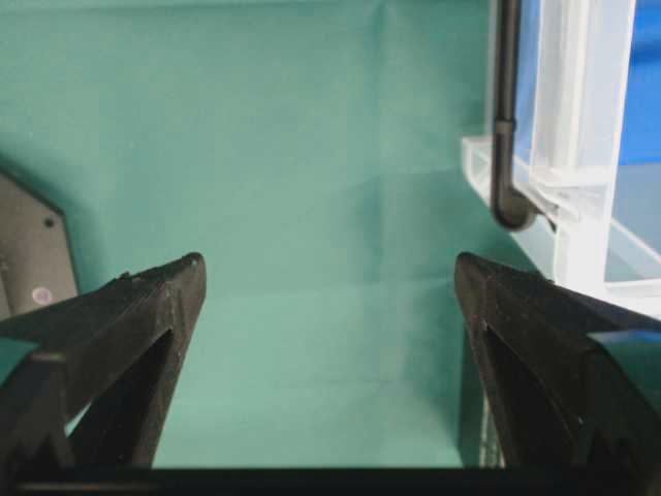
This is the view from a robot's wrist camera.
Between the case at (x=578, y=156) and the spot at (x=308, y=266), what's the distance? 212 mm
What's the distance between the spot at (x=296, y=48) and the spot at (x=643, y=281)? 211 mm
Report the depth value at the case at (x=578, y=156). 223 mm
